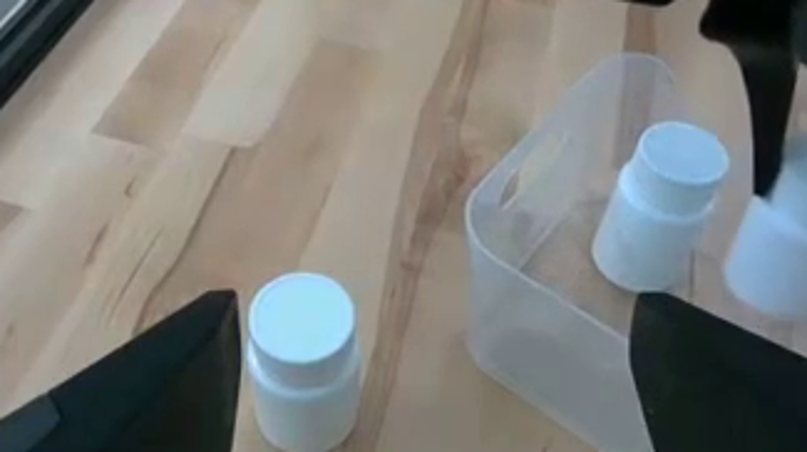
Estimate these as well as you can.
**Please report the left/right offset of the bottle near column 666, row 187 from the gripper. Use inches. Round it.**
I need to move sideways to line up with the bottle near column 666, row 187, and the move is 4 in right.

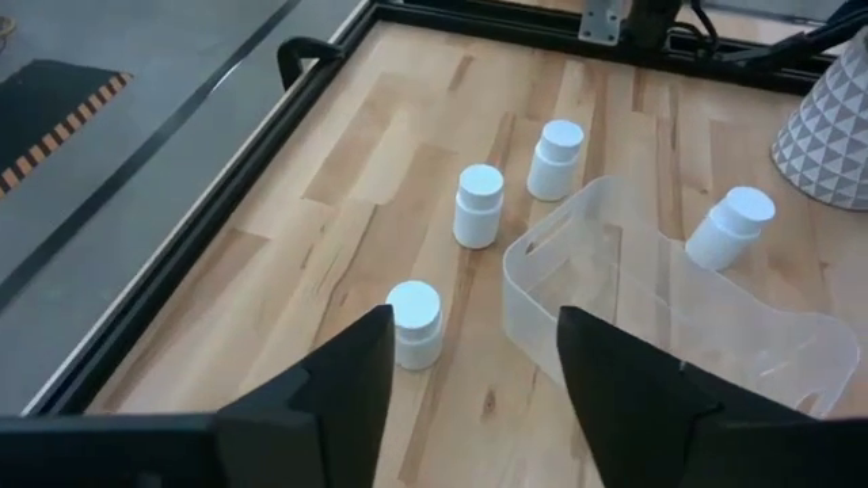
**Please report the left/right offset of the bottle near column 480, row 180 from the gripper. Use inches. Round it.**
I need to move sideways to line up with the bottle near column 480, row 180, and the move is 1 in right.

